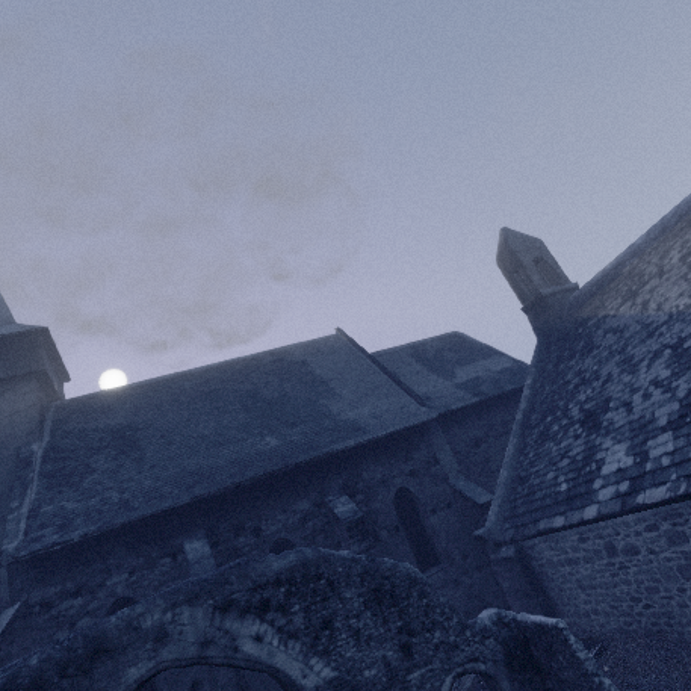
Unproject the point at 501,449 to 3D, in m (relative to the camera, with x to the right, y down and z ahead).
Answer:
(5.86, 3.93, 18.39)

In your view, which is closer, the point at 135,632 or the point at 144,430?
the point at 135,632

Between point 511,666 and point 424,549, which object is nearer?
point 511,666

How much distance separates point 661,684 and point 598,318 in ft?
32.0

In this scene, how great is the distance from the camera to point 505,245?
19.4 meters

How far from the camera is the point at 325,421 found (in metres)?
17.5

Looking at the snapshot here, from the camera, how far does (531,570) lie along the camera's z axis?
13.4 m

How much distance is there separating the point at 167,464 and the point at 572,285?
16.0 meters

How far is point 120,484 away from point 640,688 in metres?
13.6

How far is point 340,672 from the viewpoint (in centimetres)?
946

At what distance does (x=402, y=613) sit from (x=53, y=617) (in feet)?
29.2

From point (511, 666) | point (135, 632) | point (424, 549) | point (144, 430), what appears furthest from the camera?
point (144, 430)

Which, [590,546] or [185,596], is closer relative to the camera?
[185,596]

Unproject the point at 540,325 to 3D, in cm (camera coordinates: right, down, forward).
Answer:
(740, -75, 1838)

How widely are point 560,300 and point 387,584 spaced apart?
12.5 m

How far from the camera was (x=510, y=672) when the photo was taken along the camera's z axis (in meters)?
9.99

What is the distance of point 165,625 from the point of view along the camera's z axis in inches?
365

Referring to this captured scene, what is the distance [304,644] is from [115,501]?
7.63 m

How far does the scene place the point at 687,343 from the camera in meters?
10.6

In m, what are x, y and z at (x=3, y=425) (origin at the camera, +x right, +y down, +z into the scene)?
(-11.55, 2.71, 16.38)

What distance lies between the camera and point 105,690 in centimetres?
870

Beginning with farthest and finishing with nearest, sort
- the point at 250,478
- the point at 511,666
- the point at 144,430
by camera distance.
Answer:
the point at 144,430, the point at 250,478, the point at 511,666

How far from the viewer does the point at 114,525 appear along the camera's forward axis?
13048mm
